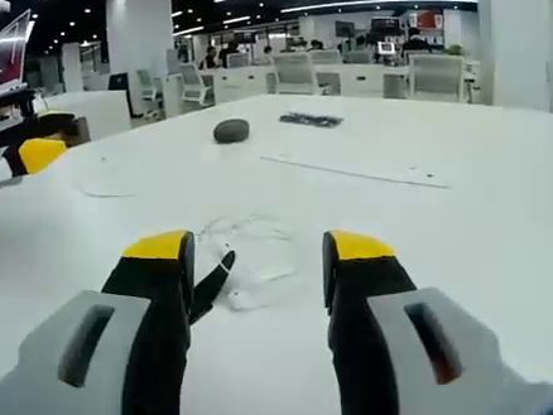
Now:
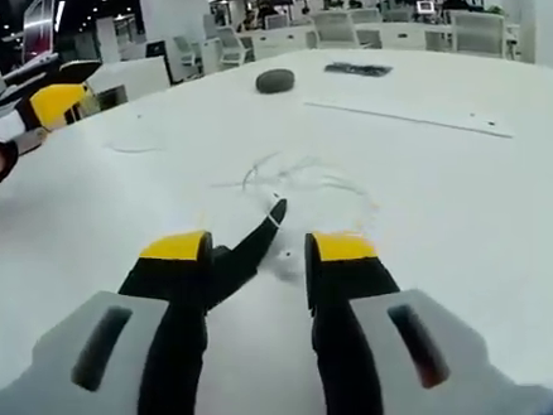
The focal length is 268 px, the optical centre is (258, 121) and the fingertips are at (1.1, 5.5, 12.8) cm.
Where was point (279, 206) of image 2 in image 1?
[229, 256]
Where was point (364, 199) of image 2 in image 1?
[304, 251]
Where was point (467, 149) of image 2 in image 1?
[404, 203]
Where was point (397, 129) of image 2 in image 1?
[340, 184]
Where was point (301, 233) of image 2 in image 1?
[246, 278]
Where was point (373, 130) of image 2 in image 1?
[317, 186]
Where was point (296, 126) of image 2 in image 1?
[247, 181]
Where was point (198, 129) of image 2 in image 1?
[159, 178]
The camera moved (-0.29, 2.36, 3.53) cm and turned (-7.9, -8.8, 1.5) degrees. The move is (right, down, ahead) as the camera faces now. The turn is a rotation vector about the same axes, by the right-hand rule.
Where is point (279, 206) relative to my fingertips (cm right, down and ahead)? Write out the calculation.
In image 1: (229, 256)
Lens distortion: too large to triangulate
Estimated depth ≈ 16.2 cm
Right of the camera ≈ 1.3 cm
Down from the camera ≈ 5.4 cm
Offset = (right, down, depth) - fingertips = (1.3, 5.4, 16.2) - (1.1, 5.5, 12.8) = (0.2, -0.1, 3.4) cm
Between the fingers? no
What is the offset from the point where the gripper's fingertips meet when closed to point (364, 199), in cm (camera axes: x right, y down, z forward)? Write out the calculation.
In image 1: (304, 251)
Lens distortion: too large to triangulate
Estimated depth ≈ 17.6 cm
Right of the camera ≈ 7.6 cm
Down from the camera ≈ 5.7 cm
Offset = (right, down, depth) - fingertips = (7.6, 5.7, 17.6) - (1.1, 5.5, 12.8) = (6.5, 0.2, 4.8) cm
Between the fingers? no
